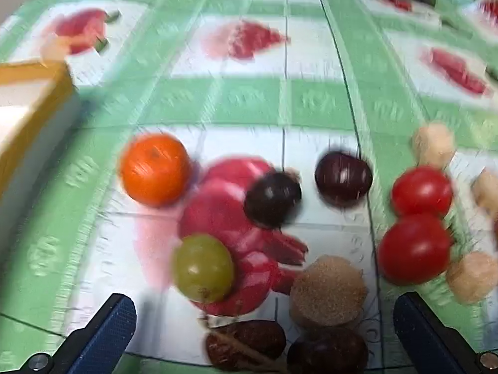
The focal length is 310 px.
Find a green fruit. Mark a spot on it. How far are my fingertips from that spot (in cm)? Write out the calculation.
Where the fingertips would meet: pixel (263, 286), depth ≈ 13.1 cm
Green fruit: pixel (203, 270), depth ≈ 11.1 cm
Ahead = object depth - fingertip depth = 11.1 - 13.1 = -2.0 cm
Right of the fingertips ≈ -2.2 cm
Down from the fingertips ≈ -1.1 cm
Total distance = sqrt(ahead^2 + right^2 + down^2) = sqrt((-2.0)^2 + (-2.2)^2 + (-1.1)^2) = 3.2 cm
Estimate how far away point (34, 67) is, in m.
0.156
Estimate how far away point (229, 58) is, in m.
0.234
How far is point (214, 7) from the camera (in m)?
0.300
